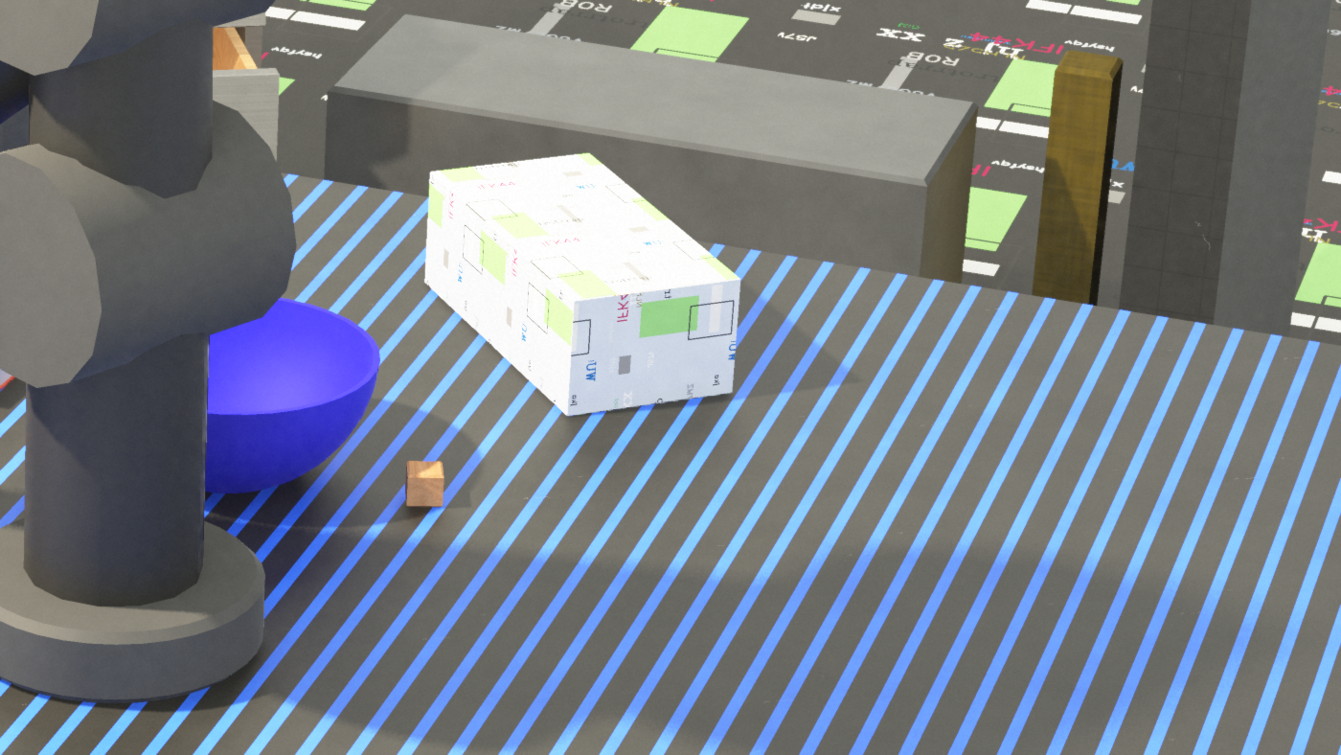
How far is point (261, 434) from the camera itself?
2.33m

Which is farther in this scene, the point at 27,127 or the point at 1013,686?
the point at 27,127

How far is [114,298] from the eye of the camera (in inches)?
82.46

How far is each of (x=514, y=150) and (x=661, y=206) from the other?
12.6cm

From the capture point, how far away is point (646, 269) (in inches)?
98.52

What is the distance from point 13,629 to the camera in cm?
217.3

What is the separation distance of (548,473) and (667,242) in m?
0.17

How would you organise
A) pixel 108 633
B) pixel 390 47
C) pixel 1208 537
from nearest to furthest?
pixel 108 633 < pixel 1208 537 < pixel 390 47

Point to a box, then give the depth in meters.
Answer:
(581, 284), 2.480 meters

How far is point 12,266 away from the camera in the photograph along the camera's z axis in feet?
6.97

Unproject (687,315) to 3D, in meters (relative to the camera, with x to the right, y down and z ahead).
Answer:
(0.008, -0.031, 2.495)

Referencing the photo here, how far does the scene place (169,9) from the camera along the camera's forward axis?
207.5cm

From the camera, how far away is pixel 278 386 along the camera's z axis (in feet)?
8.03

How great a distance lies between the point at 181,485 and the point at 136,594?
0.173ft

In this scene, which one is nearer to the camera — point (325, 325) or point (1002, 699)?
point (1002, 699)

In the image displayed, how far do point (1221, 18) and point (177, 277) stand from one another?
1924 millimetres

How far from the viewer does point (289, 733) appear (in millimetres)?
2165

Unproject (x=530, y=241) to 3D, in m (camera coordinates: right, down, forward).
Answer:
(-0.071, -0.069, 2.526)
